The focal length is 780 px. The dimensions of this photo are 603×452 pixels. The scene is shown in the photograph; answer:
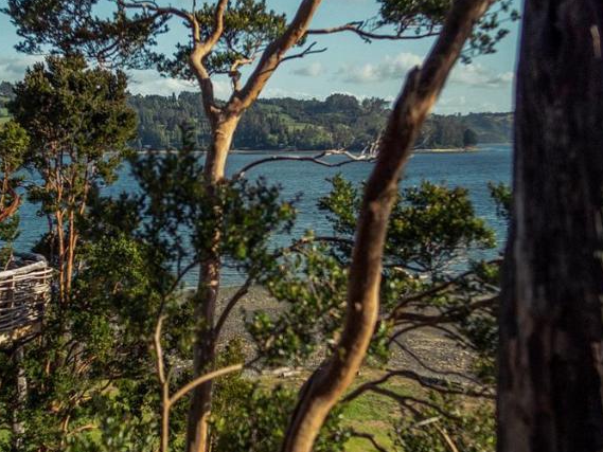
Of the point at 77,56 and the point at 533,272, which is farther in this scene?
the point at 77,56

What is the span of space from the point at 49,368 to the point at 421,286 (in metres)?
7.94

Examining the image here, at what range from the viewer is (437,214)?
6.94 metres

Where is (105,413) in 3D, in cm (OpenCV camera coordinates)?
(-190, 182, 749)

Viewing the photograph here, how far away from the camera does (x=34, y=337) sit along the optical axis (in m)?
13.1

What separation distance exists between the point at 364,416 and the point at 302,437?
16.4 m

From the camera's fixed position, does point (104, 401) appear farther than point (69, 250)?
No

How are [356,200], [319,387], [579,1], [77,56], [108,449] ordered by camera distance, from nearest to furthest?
[579,1]
[319,387]
[108,449]
[356,200]
[77,56]

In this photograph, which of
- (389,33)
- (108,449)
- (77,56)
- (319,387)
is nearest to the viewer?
(319,387)

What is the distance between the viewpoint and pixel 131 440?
261 inches

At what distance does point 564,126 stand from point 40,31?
34.3 feet

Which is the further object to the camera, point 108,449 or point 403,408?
point 403,408

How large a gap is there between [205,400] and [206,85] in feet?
12.9

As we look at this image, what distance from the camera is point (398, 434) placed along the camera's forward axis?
7.39 meters

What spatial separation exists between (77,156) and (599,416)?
41.2 ft

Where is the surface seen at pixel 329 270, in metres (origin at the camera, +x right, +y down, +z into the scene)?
(0.20, 0.35, 6.16)

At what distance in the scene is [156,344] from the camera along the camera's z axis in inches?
289

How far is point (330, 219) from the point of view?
8.10 m

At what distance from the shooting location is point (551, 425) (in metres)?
2.00

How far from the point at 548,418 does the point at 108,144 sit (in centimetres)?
1239

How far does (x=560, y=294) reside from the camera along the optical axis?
1.99 m

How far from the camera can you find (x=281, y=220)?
21.6 feet

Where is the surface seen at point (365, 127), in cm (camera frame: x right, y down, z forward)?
(536, -853, 6831)
